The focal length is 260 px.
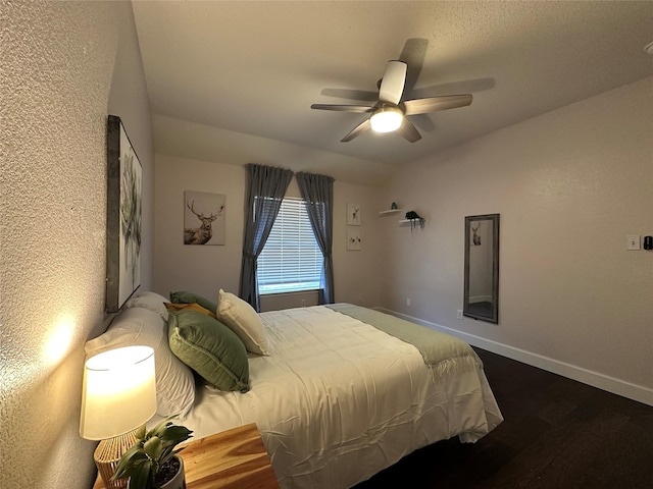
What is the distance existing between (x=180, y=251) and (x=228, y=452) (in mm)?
3016

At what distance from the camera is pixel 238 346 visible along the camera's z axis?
4.35ft

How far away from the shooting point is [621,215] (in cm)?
231

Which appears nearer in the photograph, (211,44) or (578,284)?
(211,44)

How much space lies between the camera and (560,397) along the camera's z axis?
2279mm

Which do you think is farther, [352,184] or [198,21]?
[352,184]

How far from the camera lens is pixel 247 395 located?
1.21 meters

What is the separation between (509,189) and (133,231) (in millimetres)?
3669

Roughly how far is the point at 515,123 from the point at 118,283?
3895mm

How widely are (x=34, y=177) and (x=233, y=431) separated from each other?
1.04m

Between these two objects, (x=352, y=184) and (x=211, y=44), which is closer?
(x=211, y=44)

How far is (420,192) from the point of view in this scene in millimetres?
4172

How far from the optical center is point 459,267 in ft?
11.8

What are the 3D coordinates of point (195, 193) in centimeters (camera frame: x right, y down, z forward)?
(-175, -69, 351)

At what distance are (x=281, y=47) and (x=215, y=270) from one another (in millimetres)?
2778

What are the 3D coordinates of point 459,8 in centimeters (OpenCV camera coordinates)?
(79, -140, 155)

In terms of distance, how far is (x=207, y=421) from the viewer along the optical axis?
3.59 feet

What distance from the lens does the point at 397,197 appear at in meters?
4.63

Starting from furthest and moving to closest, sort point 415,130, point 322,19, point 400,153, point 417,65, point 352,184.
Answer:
point 352,184
point 400,153
point 415,130
point 417,65
point 322,19

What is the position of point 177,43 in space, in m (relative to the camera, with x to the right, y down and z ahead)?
(-1.05, -1.41, 1.83)

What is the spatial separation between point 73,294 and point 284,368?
1.01m

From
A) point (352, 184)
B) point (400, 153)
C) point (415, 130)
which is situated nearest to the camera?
point (415, 130)

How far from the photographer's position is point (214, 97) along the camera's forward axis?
2.50 meters
